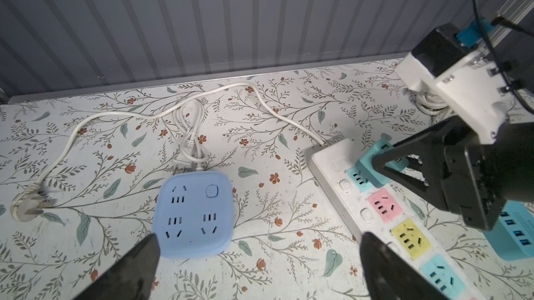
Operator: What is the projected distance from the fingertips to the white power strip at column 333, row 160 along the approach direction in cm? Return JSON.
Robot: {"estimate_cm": 19.1}
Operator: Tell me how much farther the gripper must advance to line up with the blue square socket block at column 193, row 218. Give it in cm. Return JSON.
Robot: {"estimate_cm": 11.9}
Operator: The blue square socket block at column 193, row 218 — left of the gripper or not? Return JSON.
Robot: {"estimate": true}
